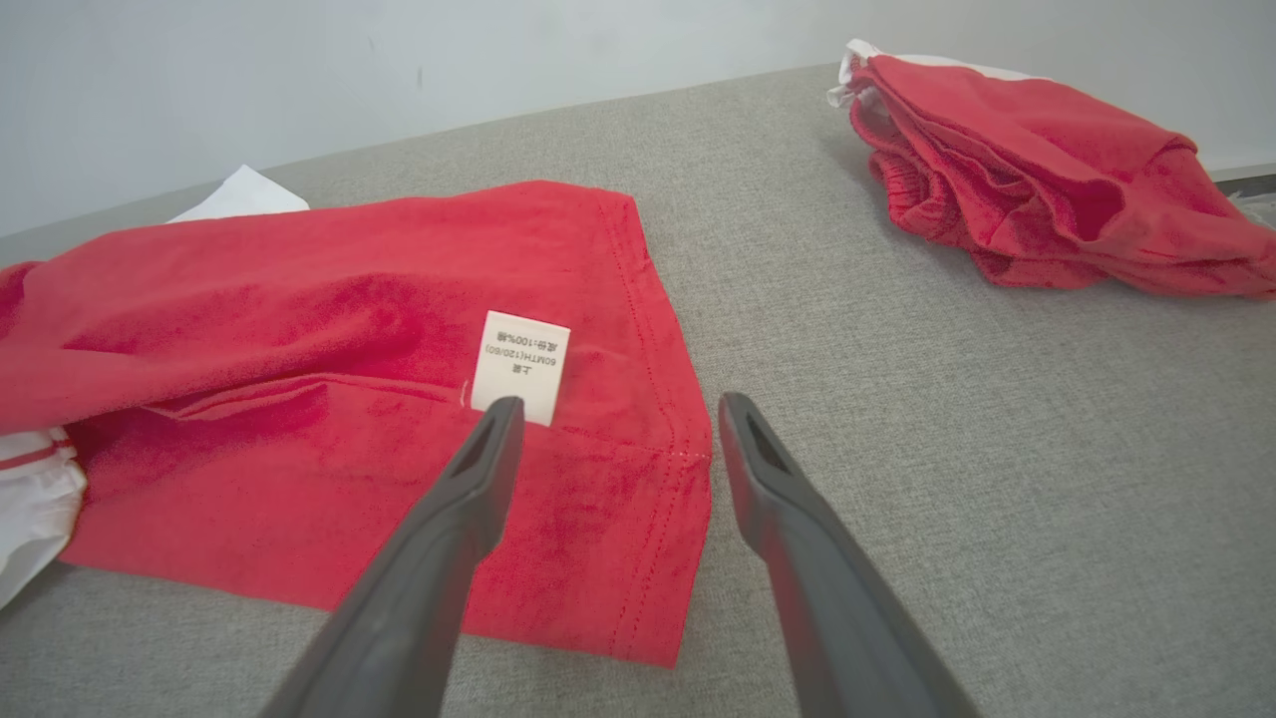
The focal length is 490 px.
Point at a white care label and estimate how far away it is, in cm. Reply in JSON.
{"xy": [524, 342], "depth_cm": 15.1}
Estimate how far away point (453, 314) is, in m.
0.179
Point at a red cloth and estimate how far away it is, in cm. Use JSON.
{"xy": [245, 347], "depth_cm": 17.1}
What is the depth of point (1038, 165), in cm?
16.9
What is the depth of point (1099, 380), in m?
0.178
